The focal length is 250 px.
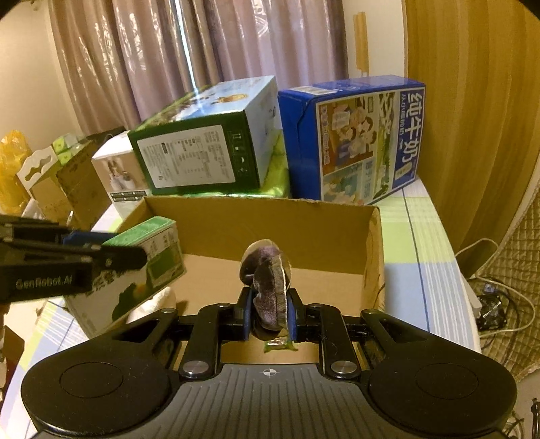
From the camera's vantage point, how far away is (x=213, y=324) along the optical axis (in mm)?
80

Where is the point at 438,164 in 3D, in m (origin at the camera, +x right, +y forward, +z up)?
(0.421, 0.510, 0.172)

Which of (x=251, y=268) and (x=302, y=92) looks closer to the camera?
(x=251, y=268)

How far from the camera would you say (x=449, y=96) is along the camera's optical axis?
1.279 feet

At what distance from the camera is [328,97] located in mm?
291

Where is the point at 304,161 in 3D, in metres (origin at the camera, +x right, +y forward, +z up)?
(0.055, 0.374, 0.109)

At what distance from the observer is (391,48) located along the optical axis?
422 millimetres

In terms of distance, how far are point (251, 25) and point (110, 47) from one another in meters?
0.87

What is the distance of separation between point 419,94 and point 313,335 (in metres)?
0.48

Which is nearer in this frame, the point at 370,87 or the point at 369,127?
the point at 370,87

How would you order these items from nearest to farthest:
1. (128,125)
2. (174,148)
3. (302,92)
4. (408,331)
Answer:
(408,331) < (302,92) < (174,148) < (128,125)

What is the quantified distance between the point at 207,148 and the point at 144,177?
179mm

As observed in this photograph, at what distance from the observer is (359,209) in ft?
0.90

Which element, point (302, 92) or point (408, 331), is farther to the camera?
point (302, 92)

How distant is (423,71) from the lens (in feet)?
1.22

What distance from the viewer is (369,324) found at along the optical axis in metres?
0.08

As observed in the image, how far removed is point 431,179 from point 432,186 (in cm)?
2.3

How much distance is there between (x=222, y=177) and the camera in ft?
1.22

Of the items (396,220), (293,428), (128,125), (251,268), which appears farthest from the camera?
(128,125)

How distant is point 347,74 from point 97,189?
1447mm

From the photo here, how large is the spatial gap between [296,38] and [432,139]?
3.153ft

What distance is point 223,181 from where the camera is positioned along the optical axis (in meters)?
0.38

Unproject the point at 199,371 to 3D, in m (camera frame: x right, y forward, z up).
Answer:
(-0.017, 0.055, -0.034)
